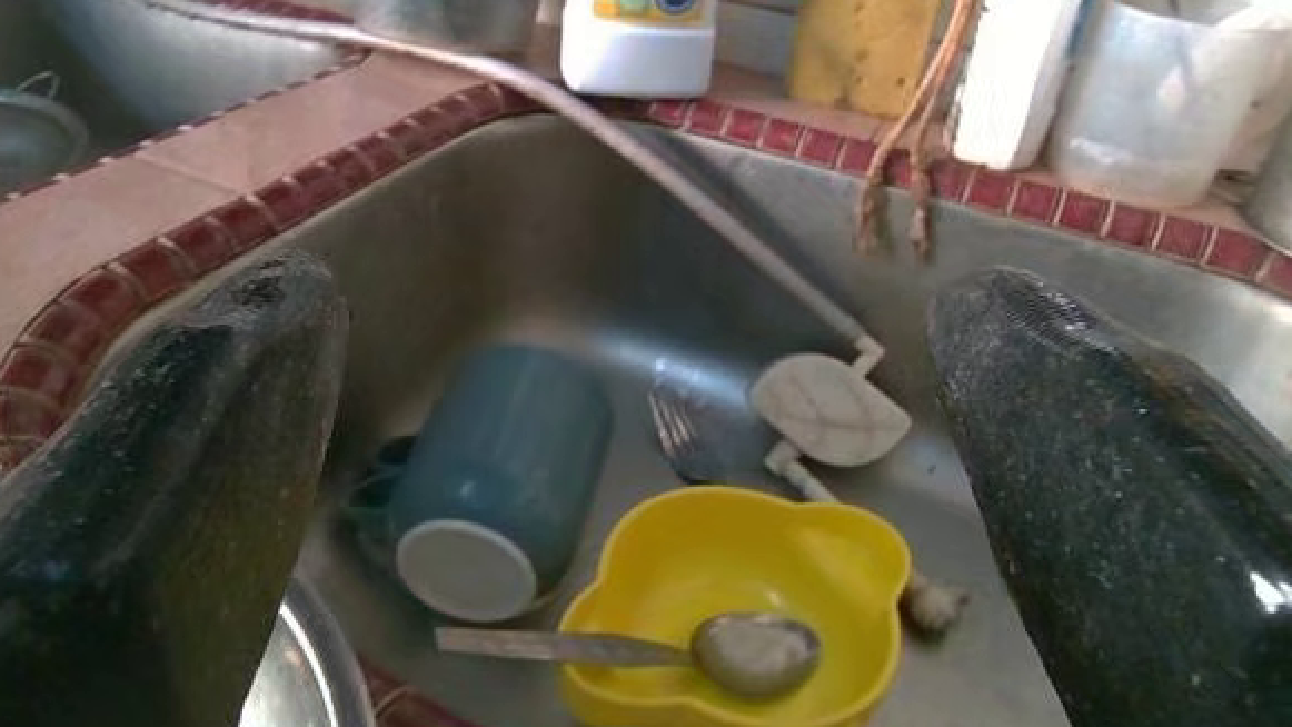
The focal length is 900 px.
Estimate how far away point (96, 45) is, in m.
0.641
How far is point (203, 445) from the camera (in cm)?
6.4
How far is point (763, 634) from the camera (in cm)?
33.1
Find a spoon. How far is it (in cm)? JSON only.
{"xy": [754, 656], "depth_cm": 32.5}
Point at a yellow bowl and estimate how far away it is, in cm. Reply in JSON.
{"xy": [692, 556], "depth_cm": 36.0}
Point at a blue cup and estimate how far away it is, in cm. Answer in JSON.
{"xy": [488, 508], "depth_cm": 34.2}
